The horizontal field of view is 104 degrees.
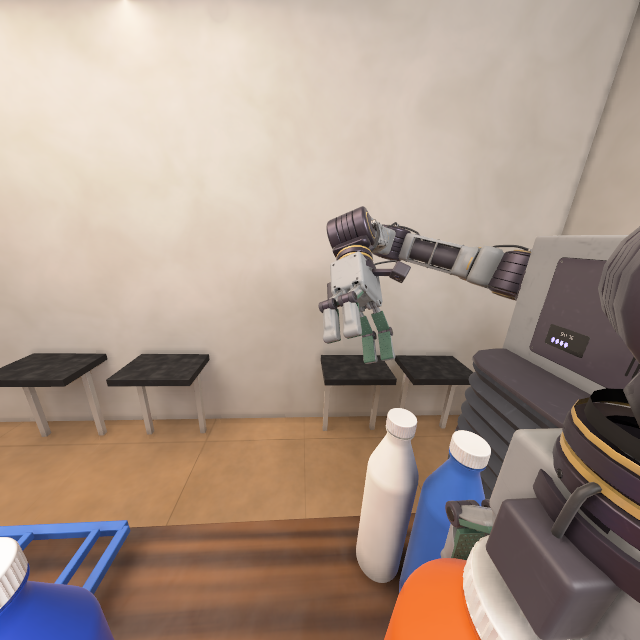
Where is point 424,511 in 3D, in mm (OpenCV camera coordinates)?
(116, 212, 272)

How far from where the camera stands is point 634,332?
0.231 feet

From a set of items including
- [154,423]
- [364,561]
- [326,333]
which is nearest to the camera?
[326,333]

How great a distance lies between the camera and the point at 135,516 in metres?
1.090

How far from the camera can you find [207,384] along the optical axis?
1600 mm

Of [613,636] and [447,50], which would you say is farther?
[447,50]

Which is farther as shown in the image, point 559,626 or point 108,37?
point 108,37

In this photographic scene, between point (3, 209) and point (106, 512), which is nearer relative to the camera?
point (106, 512)

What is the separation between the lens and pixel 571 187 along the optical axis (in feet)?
4.520

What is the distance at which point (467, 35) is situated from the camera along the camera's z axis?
1.129 m

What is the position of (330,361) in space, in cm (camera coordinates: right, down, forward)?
(6.5, 25.6, 151.3)

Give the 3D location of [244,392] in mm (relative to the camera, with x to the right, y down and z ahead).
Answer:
(-504, 484, 1640)

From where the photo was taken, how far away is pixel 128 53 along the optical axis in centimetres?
106.2

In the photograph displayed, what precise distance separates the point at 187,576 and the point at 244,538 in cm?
8.1

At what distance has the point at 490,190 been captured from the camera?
1351 millimetres

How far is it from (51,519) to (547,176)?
2941mm

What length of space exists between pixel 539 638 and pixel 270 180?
1.470 metres

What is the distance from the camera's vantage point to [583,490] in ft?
0.300

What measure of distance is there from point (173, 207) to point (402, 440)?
148.0 centimetres

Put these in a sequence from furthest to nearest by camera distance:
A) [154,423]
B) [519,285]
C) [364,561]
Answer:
1. [154,423]
2. [519,285]
3. [364,561]

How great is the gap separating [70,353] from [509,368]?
6.905 feet

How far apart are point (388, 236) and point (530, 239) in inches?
52.25

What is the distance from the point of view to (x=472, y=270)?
645 millimetres
